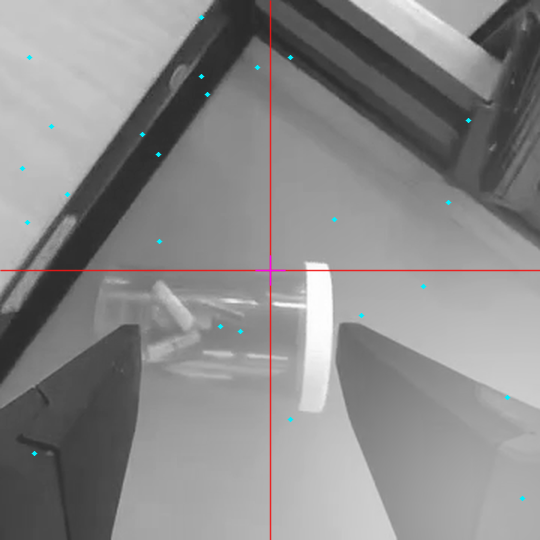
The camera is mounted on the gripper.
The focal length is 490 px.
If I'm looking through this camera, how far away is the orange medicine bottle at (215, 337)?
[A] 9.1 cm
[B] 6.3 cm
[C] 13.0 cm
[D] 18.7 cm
[C] 13.0 cm
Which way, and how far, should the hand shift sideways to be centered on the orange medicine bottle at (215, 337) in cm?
left by 0.8 cm
